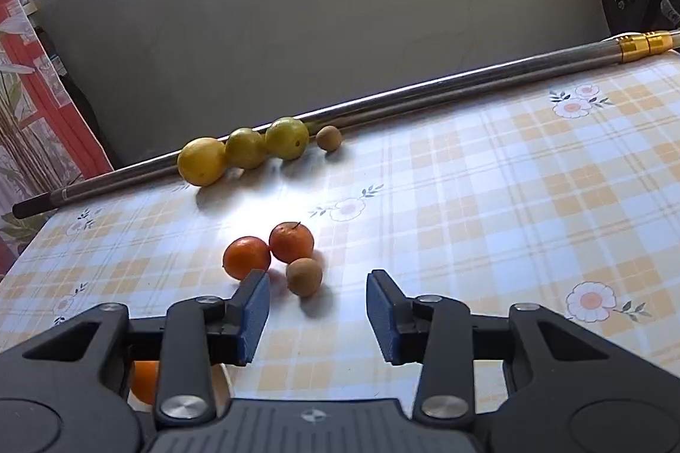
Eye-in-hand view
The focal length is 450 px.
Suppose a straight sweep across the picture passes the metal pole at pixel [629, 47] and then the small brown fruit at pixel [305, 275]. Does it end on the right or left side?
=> Left.
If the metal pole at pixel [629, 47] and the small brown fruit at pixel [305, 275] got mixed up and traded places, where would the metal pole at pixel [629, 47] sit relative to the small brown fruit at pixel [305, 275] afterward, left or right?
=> Left.
